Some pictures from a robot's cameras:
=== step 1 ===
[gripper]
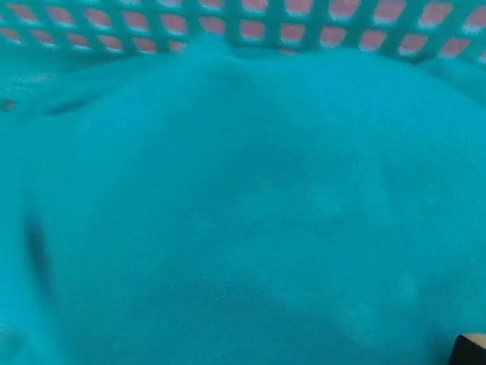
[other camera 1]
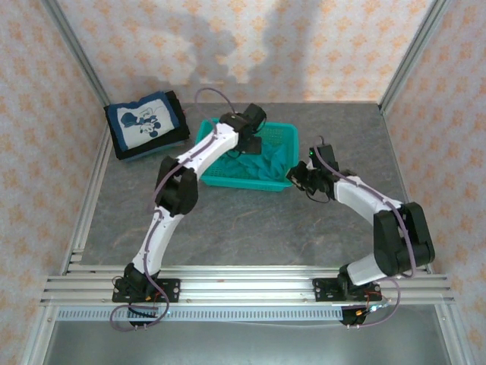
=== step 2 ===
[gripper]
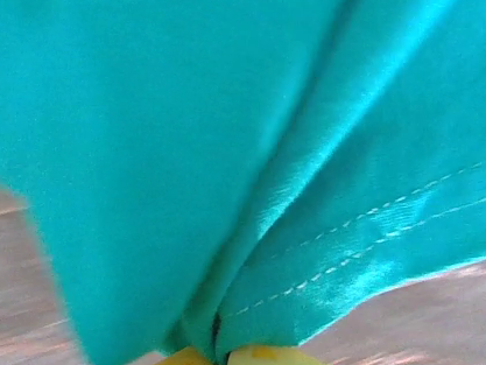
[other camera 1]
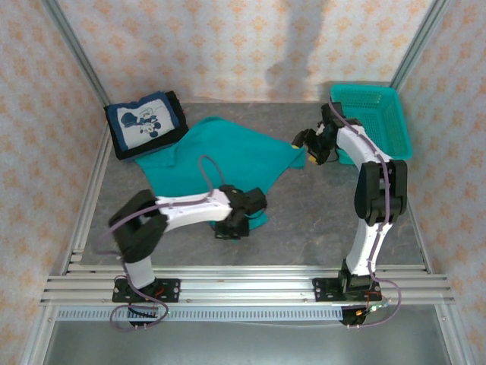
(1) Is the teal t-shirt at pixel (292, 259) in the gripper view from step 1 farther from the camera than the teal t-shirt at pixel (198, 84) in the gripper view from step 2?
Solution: yes
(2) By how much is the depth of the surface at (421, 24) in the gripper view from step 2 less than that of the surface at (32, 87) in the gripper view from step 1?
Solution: 75 mm
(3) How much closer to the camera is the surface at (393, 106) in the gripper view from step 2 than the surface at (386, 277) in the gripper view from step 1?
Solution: 21 mm
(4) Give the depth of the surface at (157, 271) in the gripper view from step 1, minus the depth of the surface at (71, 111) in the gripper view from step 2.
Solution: 22 mm
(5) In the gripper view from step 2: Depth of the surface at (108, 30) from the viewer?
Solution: 83 mm
